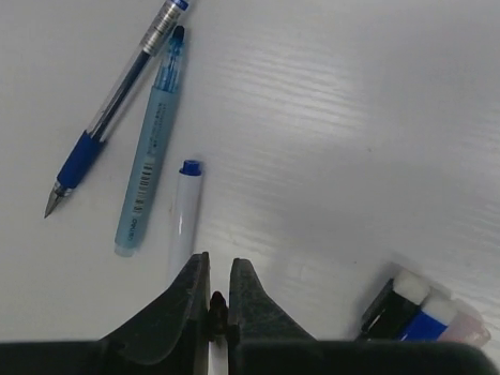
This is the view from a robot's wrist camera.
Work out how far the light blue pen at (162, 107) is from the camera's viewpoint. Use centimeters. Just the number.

17.5

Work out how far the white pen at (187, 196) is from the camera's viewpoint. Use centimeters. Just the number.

18.6

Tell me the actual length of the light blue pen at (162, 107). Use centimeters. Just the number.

10.7

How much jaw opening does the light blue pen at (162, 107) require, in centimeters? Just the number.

1.2

